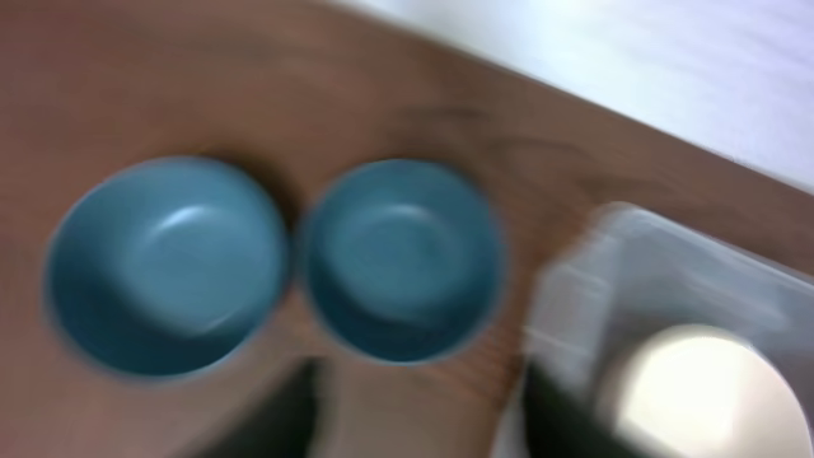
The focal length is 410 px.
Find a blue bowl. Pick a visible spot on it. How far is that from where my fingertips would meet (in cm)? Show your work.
Where the fingertips would meet: at (405, 375), depth ~ 9.5 cm
Blue bowl: at (402, 253), depth ~ 40.2 cm
Ahead = object depth - fingertip depth = 40.2 - 9.5 = 30.7 cm
Right of the fingertips ~ -0.6 cm
Down from the fingertips ~ -1.0 cm
Total distance = sqrt(ahead**2 + right**2 + down**2) = sqrt(30.7**2 + (-0.6)**2 + (-1.0)**2) = 30.7 cm
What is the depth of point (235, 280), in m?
0.37
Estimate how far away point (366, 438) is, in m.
0.36
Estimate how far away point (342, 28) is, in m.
0.46
